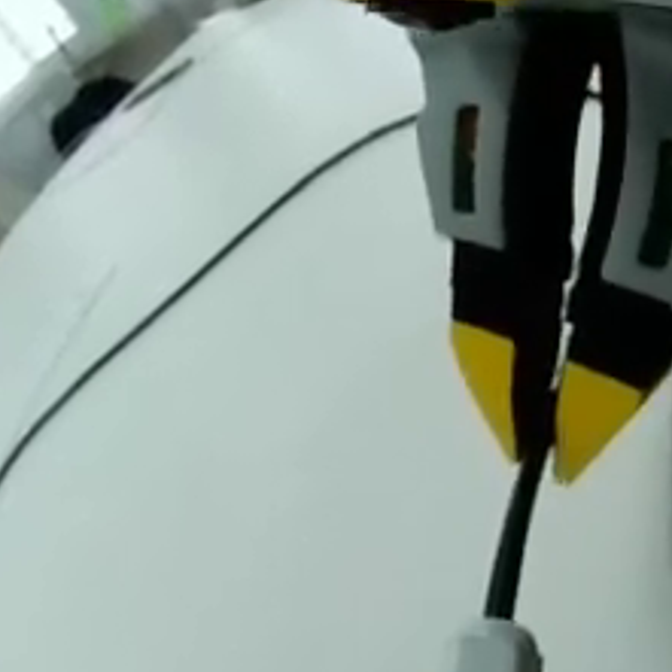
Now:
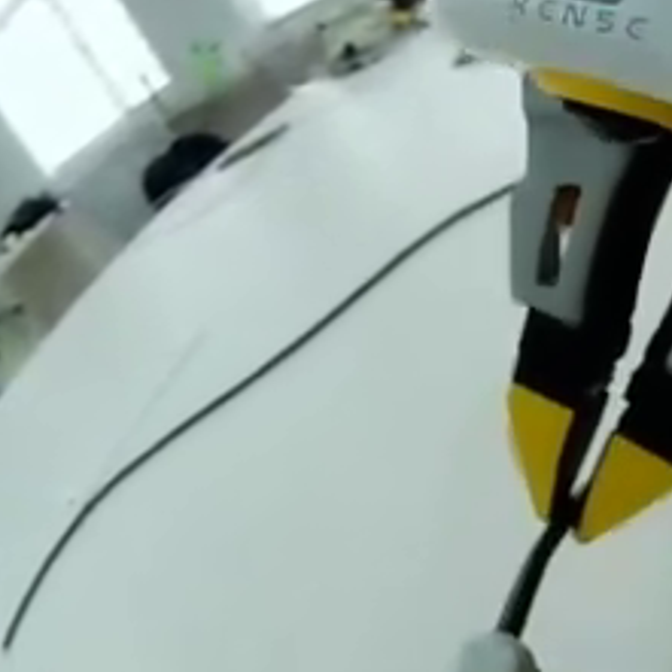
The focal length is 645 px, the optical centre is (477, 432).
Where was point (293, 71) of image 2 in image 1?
[199, 6]
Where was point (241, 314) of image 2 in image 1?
[149, 251]
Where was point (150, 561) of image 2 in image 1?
[71, 513]
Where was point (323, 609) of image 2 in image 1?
[241, 543]
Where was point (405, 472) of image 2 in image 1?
[315, 393]
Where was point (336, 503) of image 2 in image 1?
[247, 431]
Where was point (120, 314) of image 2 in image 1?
[32, 267]
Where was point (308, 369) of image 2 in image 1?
[216, 298]
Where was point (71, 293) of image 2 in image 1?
out of view
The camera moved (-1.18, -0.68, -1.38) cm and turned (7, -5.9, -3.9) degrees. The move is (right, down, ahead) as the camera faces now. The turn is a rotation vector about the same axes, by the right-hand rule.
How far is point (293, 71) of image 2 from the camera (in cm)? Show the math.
Match in image 1: (199, 6)
Lens distortion: too large to triangulate
Depth by eye ≈ 230.7 cm
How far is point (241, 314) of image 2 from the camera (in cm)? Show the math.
Match in image 1: (149, 251)
Lens distortion: too large to triangulate
Depth by eye ≈ 62.1 cm
